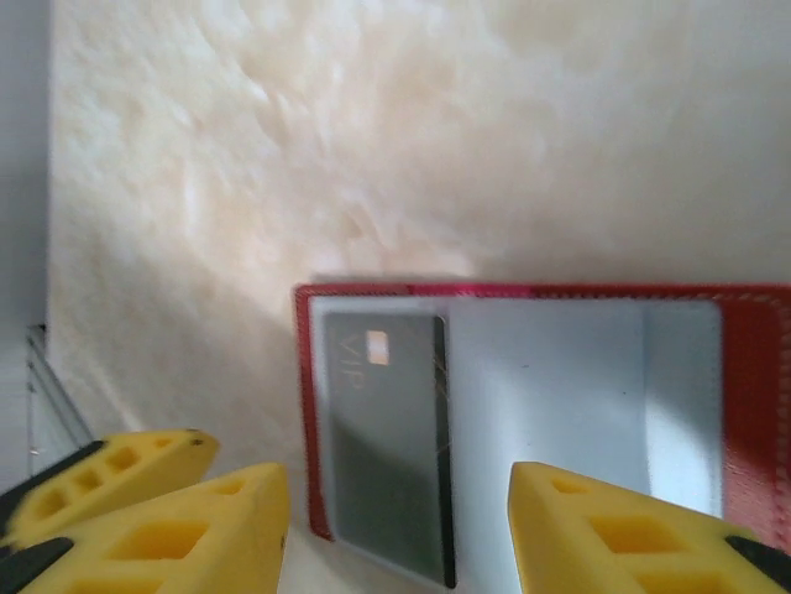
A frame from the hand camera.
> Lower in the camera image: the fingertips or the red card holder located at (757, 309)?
The fingertips
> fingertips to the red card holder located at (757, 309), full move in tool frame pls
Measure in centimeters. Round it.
Right by 8 cm, up by 3 cm, forward by 2 cm
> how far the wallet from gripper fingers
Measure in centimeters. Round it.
7 cm
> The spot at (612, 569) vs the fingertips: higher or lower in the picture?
Lower
